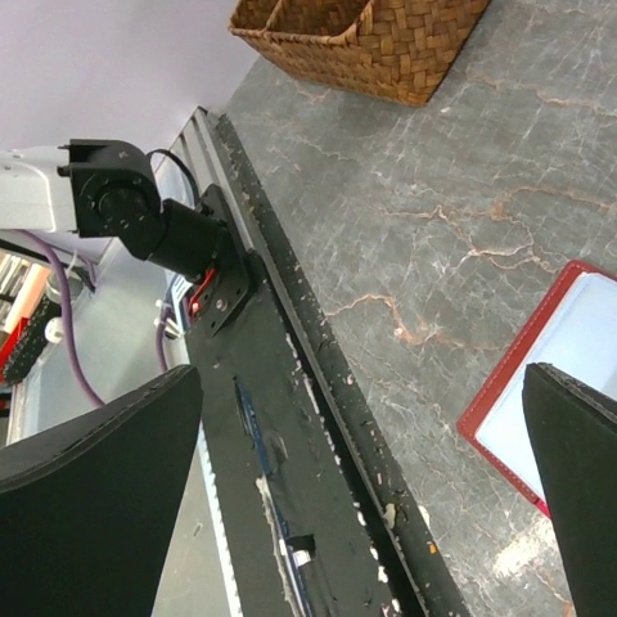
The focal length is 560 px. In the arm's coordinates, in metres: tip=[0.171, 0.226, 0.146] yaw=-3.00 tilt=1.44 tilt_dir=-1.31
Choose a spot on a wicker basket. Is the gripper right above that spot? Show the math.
Wicker basket: at (374, 48)
Where the gripper would land: (580, 464)
Gap right in the image ≈ -0.058 m
Gap up in the image ≈ 0.268 m
Image right, in the arm's axes = (cos(yaw), sin(yaw)) = (cos(-3.00), sin(-3.00)) = (-0.990, -0.141)
Image up, in the arm's axes = (-sin(yaw), cos(yaw)) = (0.141, -0.990)
Move = gap right · image right + gap up · image up = -0.058 · (-0.990, -0.141) + 0.268 · (0.141, -0.990) = (0.095, -0.257) m
Target = tip + move = (0.171, 0.226) + (0.095, -0.257) = (0.266, -0.031) m
Length of the move = √(0.095² + (-0.257)²) = 0.274 m
Lined up (within 0.02 m)? 0.274 ≥ 0.02, so no
